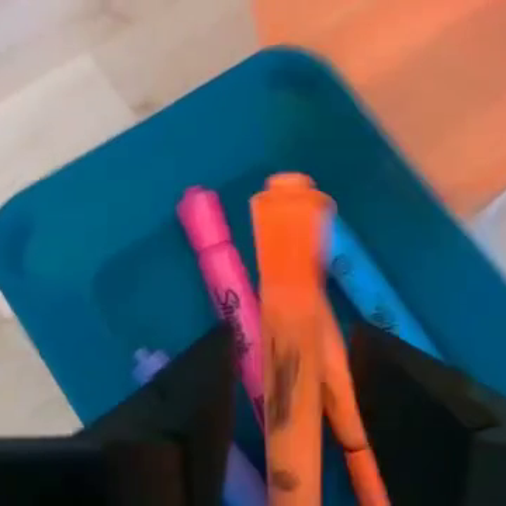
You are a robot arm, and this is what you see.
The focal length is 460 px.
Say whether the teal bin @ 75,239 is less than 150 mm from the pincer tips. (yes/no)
Yes
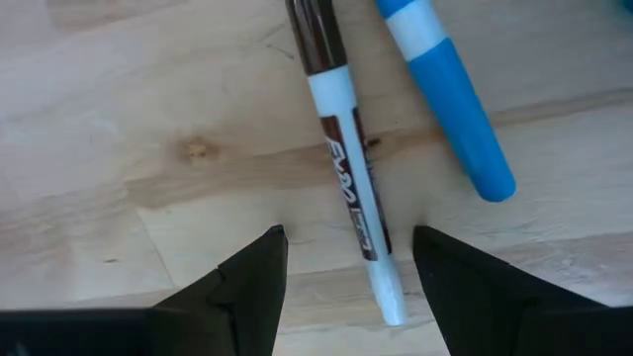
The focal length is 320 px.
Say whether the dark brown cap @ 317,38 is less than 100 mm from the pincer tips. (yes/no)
Yes
